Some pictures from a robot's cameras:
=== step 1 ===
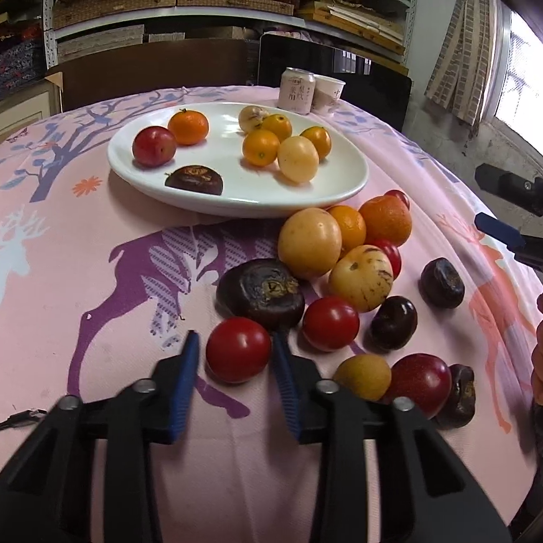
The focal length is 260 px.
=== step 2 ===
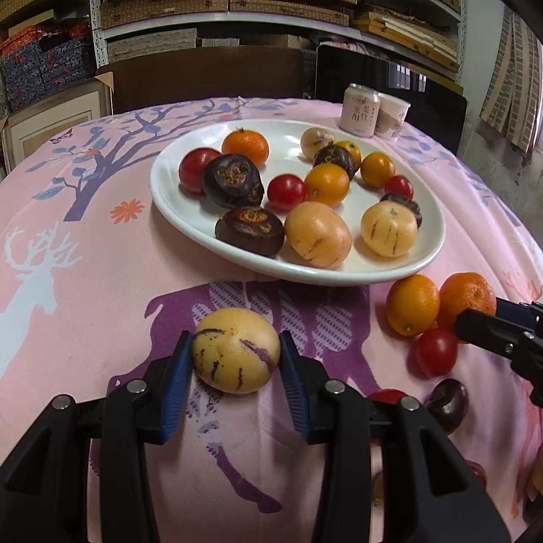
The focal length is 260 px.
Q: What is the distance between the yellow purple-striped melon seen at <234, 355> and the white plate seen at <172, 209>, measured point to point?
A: That's roughly 10.1 centimeters.
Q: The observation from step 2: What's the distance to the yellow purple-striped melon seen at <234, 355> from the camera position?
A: It's about 9.9 centimeters away.
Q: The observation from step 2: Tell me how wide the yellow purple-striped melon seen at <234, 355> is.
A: Close to 3.8 centimeters.
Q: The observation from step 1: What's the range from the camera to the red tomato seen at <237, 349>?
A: 10.8 centimeters, roughly.
